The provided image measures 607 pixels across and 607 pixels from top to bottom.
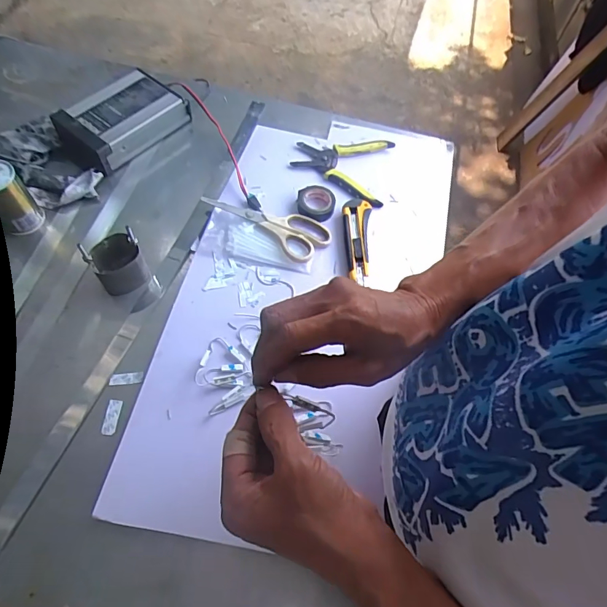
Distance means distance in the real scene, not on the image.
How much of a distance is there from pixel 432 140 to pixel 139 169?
0.504 meters

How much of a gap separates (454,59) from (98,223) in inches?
90.23

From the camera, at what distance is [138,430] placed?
1.550ft

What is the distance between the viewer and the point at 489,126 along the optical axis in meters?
1.993

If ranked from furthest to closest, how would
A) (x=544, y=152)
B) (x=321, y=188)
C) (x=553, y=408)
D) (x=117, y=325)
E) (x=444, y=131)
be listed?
1. (x=444, y=131)
2. (x=544, y=152)
3. (x=321, y=188)
4. (x=117, y=325)
5. (x=553, y=408)

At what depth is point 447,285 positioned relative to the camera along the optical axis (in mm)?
333

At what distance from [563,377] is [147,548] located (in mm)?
418

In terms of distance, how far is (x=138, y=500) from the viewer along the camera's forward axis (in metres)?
0.442

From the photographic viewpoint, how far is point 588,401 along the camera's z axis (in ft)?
0.645

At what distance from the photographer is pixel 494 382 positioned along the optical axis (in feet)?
0.827

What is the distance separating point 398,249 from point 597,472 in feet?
1.457

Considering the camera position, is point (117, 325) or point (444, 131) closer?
point (117, 325)

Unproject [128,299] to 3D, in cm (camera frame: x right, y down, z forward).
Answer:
(-23.4, -0.5, 57.6)

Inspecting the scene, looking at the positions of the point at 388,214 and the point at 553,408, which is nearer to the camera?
the point at 553,408

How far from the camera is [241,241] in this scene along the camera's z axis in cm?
60.9

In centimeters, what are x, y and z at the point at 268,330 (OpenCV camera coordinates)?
(-2.4, 1.9, 30.1)

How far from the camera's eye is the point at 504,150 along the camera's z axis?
1.881 m

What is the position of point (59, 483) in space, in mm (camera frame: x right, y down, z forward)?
(-259, 191, 457)

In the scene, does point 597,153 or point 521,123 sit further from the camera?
point 521,123

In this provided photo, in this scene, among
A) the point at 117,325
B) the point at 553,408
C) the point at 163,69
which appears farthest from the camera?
the point at 163,69

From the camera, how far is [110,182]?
2.188ft

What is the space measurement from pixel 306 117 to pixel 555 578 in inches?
28.77

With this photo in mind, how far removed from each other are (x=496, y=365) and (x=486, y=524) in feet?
0.295
